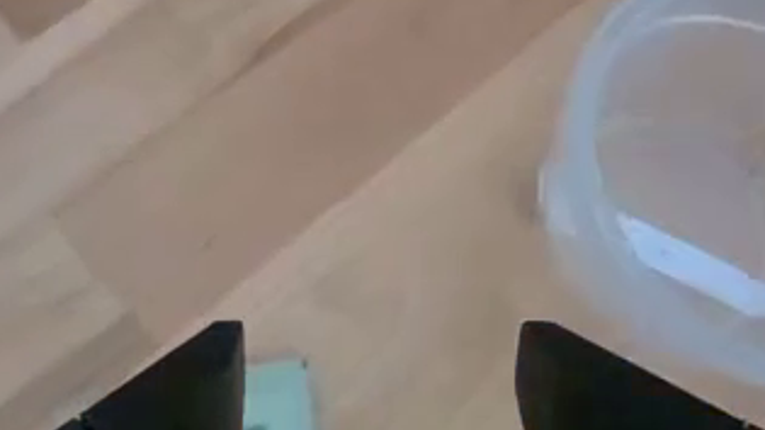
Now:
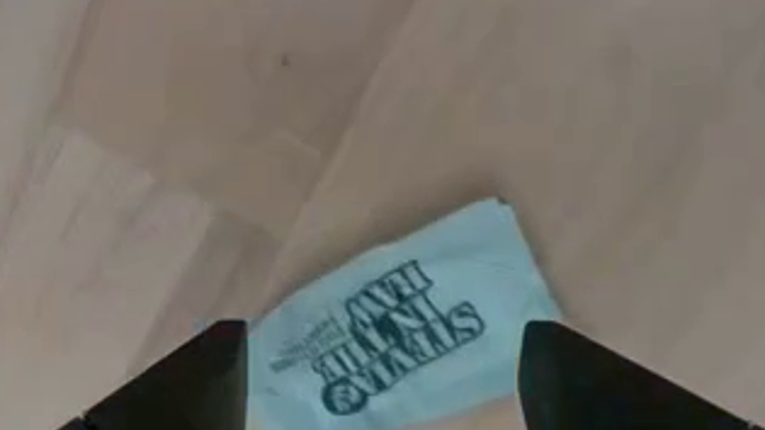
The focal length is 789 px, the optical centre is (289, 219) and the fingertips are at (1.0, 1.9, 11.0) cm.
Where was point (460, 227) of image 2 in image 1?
[274, 372]
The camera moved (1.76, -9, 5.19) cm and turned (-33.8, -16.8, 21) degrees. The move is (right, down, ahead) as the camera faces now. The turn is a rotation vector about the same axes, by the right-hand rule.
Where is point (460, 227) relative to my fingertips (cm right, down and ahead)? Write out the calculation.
Same point in image 1: (274, 372)
Lens distortion: small
With the camera's turn undone = (274, 372) rotated by (33.8, 16.8, -21) degrees = (489, -163)
Parallax in y = -163 - 227 = -390 px
Pixels from centre = -163 - 219 = -382 px
Depth = (focal length * move down - pixels from centre * move ahead) / parallax = (789 * (-9) - (-382) * 5.19) / (-390) = (-7101 - (-1982.58)) / (-390) = -5118.42 / (-390) = 13.1 cm
Right of the camera = (x - centre x) * depth / focal length = (460 - 289) * 13.1 / 789 = 2.8 cm
Down from the camera = (y - centre y) * depth / focal length = (227 - 219) * 13.1 / 789 = 0.1 cm
Offset = (right, down, depth) - fingertips = (2.8, 0.1, 13.1) - (1.0, 1.9, 11.0) = (1.8, -1.8, 2.1) cm
Between the fingers? no
